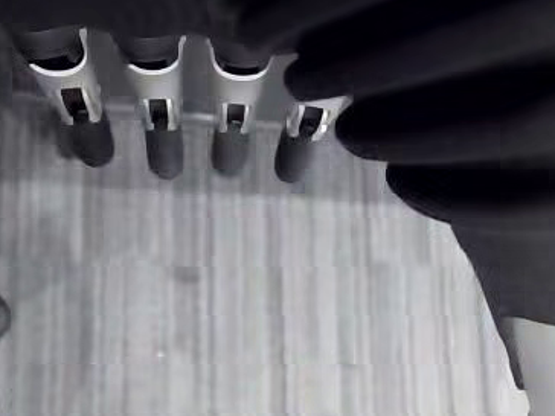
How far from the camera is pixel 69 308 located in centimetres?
57.3

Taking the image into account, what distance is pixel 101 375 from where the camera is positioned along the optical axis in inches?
22.53

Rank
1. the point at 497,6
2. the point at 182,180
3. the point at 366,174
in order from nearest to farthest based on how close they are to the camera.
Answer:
the point at 497,6 < the point at 182,180 < the point at 366,174

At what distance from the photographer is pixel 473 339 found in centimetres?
84.1

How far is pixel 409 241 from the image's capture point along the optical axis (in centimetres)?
82.6

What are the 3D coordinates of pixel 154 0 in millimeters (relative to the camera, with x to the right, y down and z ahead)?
(-38, -62, 144)

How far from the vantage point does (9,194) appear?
573mm

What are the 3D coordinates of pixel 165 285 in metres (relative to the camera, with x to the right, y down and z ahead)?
(-0.159, 0.110, 0.632)

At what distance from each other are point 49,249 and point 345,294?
1.487 feet

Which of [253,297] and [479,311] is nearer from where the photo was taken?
[253,297]

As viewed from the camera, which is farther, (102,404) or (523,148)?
(102,404)

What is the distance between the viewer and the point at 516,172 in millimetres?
136

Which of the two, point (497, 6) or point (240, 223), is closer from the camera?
point (497, 6)

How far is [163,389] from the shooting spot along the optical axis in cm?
60.1

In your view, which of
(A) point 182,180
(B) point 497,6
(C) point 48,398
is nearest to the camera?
(B) point 497,6

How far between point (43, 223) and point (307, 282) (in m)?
0.397

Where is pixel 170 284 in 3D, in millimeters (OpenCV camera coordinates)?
(-153, 108, 635)

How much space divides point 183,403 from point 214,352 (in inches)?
3.19

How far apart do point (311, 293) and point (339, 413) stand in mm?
191

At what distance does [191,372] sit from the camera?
2.039ft

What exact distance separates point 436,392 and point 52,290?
63.5cm

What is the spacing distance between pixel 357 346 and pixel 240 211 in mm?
288

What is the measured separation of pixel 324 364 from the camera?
709 mm
